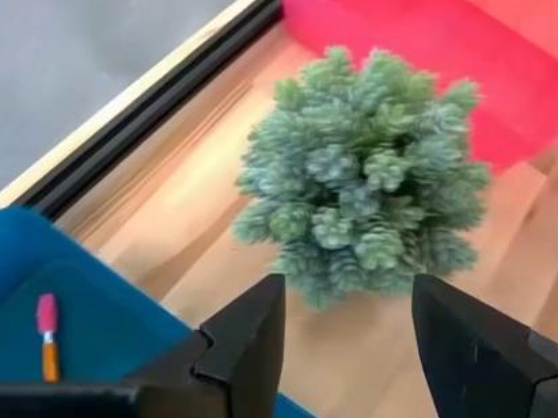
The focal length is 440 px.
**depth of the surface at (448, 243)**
21.9 centimeters

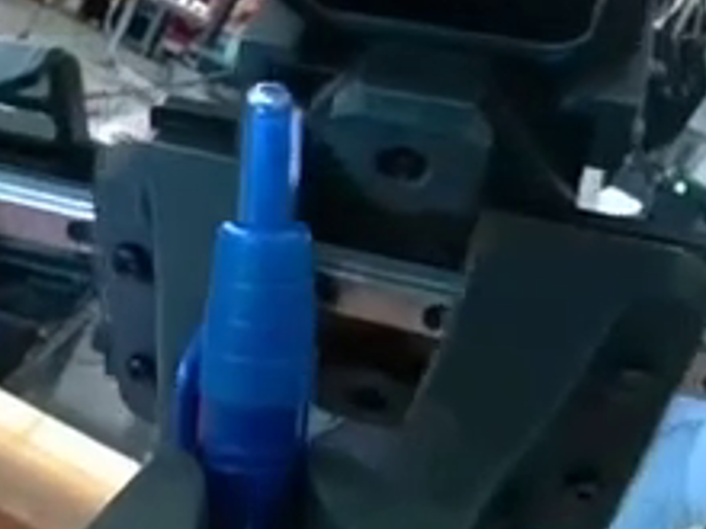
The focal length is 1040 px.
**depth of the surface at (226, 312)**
9.6 centimeters

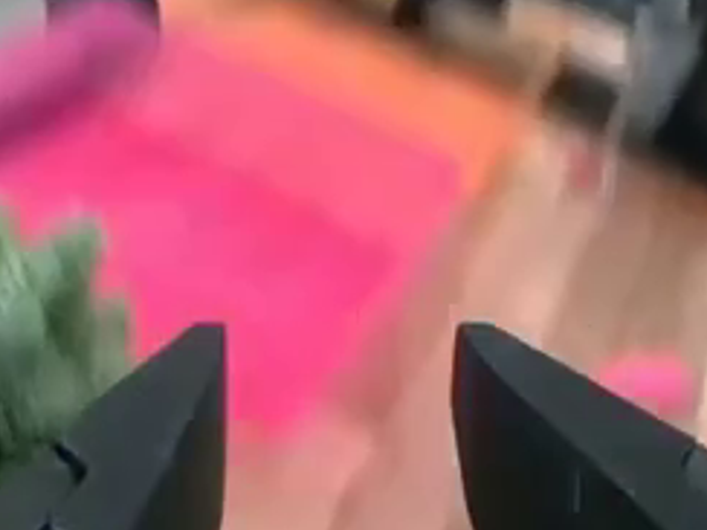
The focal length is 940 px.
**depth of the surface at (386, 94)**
67.6 centimeters

